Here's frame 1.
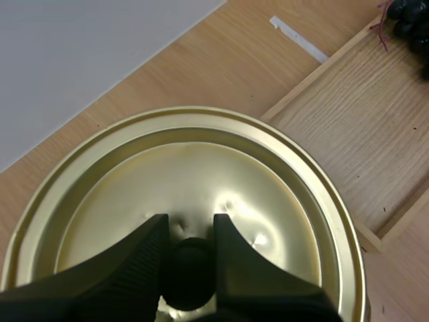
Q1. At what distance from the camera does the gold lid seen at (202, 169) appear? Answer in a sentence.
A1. Measured from the camera, the gold lid seen at (202, 169) is 14.9 cm away.

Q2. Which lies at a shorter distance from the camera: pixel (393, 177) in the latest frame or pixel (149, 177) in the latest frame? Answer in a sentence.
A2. Looking at pixel (393, 177) in the latest frame and pixel (149, 177) in the latest frame, what sits nearer the lens is pixel (149, 177) in the latest frame.

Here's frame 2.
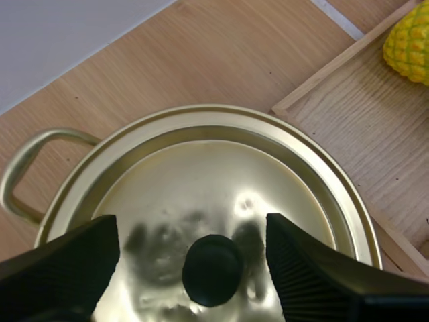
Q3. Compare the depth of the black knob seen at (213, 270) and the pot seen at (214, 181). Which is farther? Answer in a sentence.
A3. Of the two, the black knob seen at (213, 270) and the pot seen at (214, 181), the farther is the pot.

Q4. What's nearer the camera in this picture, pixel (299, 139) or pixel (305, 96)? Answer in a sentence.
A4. In the depth comparison of pixel (299, 139) and pixel (305, 96), the closer one is pixel (299, 139).

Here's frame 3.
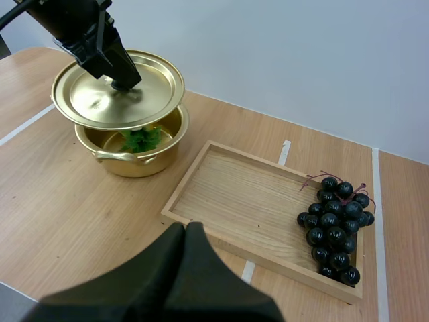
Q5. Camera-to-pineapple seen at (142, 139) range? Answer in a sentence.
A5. The camera is separated from the pineapple seen at (142, 139) by 38.6 cm.

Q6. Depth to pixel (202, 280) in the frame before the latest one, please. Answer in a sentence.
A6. Pixel (202, 280) in the frame before the latest one has a depth from the camera of 10.2 cm.

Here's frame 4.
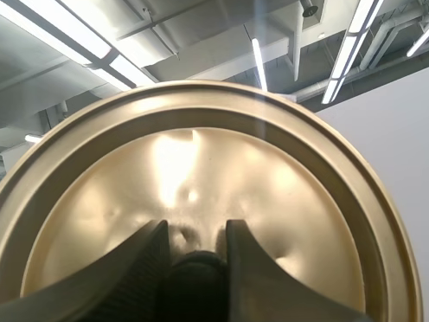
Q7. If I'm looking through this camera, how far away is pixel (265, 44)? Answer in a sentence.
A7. Pixel (265, 44) appears at a camera distance of 304.0 cm.

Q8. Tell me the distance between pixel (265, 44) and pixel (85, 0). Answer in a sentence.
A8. The segment joining pixel (265, 44) and pixel (85, 0) has a length of 159.7 cm.

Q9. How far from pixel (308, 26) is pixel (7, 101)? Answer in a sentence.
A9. From pixel (7, 101) to pixel (308, 26) it is 272.0 cm.

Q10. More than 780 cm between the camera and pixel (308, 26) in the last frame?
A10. no

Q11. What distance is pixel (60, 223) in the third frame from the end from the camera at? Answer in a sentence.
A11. From where the picture was taken, pixel (60, 223) in the third frame from the end is about 12.8 cm away.

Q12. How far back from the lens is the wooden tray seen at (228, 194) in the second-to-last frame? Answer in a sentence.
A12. The camera sees the wooden tray seen at (228, 194) in the second-to-last frame at a depth of 39.1 cm.

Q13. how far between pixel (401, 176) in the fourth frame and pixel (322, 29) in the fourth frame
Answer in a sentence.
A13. The 3D distance between pixel (401, 176) in the fourth frame and pixel (322, 29) in the fourth frame comes to 282.2 cm.

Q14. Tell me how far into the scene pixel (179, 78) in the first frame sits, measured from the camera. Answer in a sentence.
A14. The range from the camera to pixel (179, 78) in the first frame is 29.9 cm.

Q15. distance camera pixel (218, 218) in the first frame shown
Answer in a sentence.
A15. Pixel (218, 218) in the first frame shown is at a depth of 12.0 cm.

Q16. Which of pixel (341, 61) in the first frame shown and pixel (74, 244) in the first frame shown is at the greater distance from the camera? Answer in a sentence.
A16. Depth comparison of pixel (341, 61) in the first frame shown and pixel (74, 244) in the first frame shown: the farther is pixel (341, 61) in the first frame shown.

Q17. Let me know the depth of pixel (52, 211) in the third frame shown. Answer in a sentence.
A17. Pixel (52, 211) in the third frame shown appears at a camera distance of 35.7 cm.

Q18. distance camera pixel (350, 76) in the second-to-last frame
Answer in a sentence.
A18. The distance from the camera to pixel (350, 76) in the second-to-last frame is 43.0 cm.

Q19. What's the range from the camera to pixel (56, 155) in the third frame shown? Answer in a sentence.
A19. Along the camera's viewing axis, pixel (56, 155) in the third frame shown is 42.2 cm out.

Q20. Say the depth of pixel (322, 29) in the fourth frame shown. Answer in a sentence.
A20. Relative to the camera, pixel (322, 29) in the fourth frame shown sits at a depth of 320.3 cm.

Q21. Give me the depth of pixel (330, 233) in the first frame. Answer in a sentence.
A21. Seen from the camera, pixel (330, 233) in the first frame lies at a depth of 13.7 cm.

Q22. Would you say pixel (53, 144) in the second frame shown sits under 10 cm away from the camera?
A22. no

